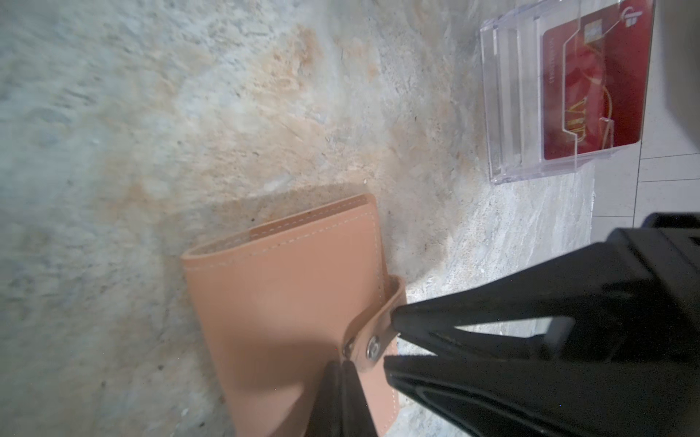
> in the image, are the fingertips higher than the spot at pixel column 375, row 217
no
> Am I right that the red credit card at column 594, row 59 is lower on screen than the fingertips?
no
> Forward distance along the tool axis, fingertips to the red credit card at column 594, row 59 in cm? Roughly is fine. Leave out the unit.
12
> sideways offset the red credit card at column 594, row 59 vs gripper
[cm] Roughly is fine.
right 17
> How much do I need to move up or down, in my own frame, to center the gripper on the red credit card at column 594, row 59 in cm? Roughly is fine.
up 11
